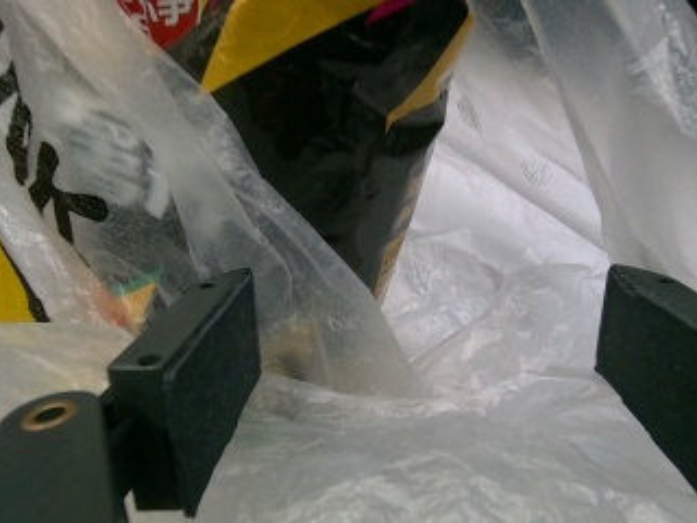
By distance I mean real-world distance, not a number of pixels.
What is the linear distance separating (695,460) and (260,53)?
4.20 inches

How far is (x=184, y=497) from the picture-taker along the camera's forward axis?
68 mm

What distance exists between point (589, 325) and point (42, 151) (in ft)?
0.735

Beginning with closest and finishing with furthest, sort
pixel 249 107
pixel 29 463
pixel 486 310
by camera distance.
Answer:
pixel 29 463, pixel 249 107, pixel 486 310

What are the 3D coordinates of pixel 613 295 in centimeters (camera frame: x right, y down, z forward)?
(5.2, 0.7, 8.9)

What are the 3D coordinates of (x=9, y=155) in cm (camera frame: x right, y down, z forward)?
(-9.1, -2.9, 13.6)

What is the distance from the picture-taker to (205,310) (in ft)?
0.266

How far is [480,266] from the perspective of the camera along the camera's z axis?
255mm

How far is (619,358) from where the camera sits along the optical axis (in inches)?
3.44

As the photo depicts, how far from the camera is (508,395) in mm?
203

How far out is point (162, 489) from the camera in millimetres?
67

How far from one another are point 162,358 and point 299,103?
2.57 inches

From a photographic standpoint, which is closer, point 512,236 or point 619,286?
point 619,286

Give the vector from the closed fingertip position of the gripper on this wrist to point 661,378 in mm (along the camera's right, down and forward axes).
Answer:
(34, 13, -36)

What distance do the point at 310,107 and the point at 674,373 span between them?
0.089 metres

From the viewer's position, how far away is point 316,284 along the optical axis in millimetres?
112

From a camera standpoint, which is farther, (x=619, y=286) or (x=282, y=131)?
(x=282, y=131)

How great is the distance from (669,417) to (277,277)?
0.259ft

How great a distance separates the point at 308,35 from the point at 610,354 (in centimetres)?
8.9

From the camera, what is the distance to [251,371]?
0.313 ft

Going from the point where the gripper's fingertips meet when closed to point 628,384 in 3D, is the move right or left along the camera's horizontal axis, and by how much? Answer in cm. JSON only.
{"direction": "right", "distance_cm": 3.4}

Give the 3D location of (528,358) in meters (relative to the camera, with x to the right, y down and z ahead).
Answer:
(0.085, 0.046, 0.216)

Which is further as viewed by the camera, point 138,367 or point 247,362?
point 247,362

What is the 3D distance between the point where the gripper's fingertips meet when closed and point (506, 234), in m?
0.174

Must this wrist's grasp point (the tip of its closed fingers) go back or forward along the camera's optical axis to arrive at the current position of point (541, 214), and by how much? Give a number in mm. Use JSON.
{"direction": "forward", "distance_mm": 161}

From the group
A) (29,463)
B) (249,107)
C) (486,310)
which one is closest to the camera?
(29,463)

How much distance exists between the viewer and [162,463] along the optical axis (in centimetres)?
6.6
